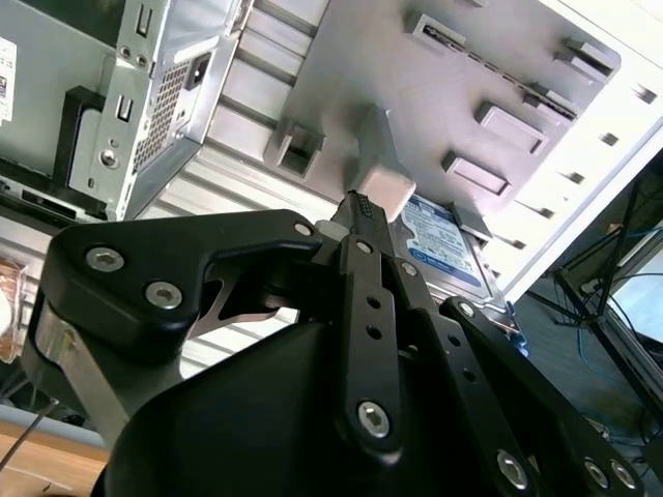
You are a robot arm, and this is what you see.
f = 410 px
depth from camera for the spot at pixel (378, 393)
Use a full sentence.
The camera is separated from the spot at pixel (378, 393) by 7.0 cm.

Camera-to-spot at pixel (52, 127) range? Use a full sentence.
Looking through the camera, the spot at pixel (52, 127) is about 19.5 cm away.

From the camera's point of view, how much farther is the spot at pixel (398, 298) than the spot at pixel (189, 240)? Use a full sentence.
Measured from the camera, the spot at pixel (398, 298) sits behind the spot at pixel (189, 240) by 2.1 cm.

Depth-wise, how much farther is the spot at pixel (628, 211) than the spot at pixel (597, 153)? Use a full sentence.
The spot at pixel (628, 211) is farther from the camera than the spot at pixel (597, 153) by 81.1 cm.

